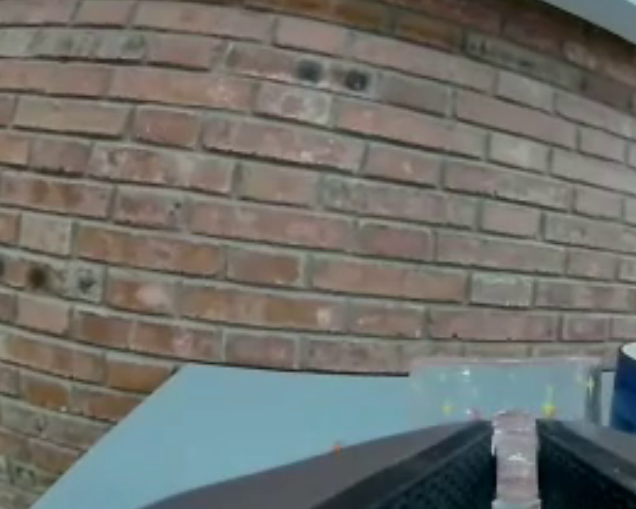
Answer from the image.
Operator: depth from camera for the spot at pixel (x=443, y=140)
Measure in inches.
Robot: About 21.0 in.
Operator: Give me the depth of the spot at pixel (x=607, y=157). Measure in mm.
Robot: About 507 mm.
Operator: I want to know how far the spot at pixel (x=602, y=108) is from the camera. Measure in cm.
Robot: About 50.5 cm.
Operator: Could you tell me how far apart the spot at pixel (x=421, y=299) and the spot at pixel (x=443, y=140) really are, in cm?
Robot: About 24.8 cm.
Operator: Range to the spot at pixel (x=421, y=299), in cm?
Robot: About 54.1 cm.
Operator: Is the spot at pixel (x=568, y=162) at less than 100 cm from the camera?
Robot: Yes.
